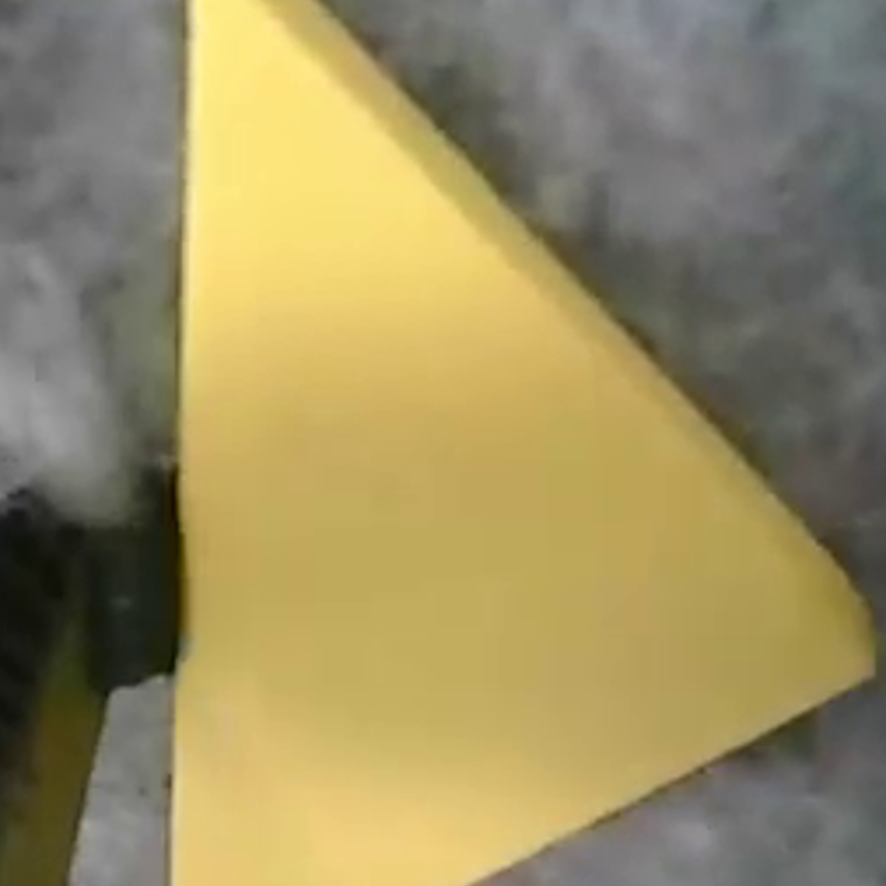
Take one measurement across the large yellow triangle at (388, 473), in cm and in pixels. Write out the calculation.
Real size ≈ 4.0 cm
Opposite edges: (183, 470), (757, 481)
Size in pixels = sqrt((757 - 183)^2 + (481 - 470)^2) = 574 px
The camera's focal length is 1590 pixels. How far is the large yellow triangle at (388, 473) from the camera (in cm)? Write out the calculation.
Depth = focal length * real size / size in pixels = 1590 * 4.0 / 574 = 11.1 cm
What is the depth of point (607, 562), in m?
0.112
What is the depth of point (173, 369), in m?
0.112
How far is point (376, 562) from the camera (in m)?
0.114
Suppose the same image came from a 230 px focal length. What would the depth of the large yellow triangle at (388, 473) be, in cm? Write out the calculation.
Depth = focal length * real size / size in pixels = 230 * 4.0 / 574 = 1.6 cm
